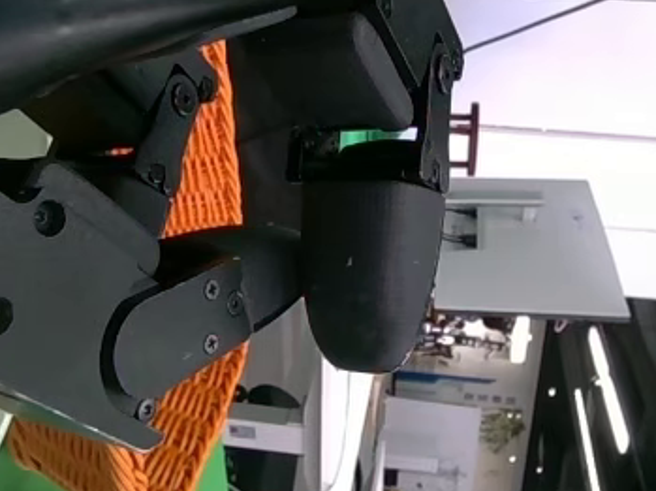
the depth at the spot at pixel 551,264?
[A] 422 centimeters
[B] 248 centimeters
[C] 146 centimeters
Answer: C
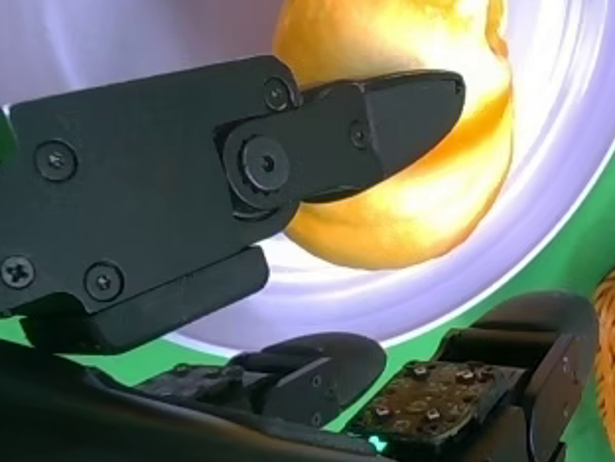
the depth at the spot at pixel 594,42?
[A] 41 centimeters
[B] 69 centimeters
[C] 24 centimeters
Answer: C
